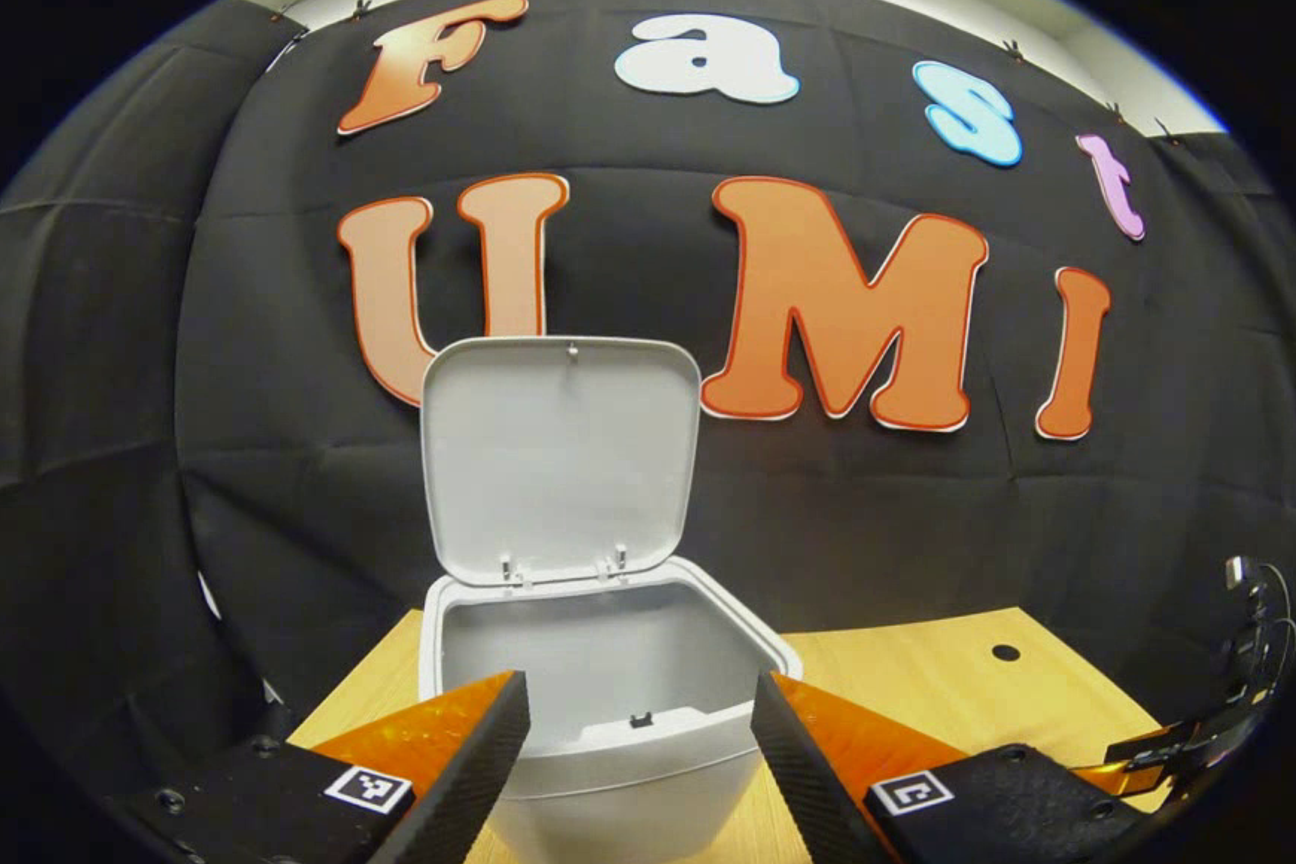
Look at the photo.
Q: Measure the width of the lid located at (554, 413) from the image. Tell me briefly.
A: It's about 205 mm across.
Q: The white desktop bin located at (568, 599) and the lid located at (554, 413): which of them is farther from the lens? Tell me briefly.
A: The more distant is the white desktop bin.
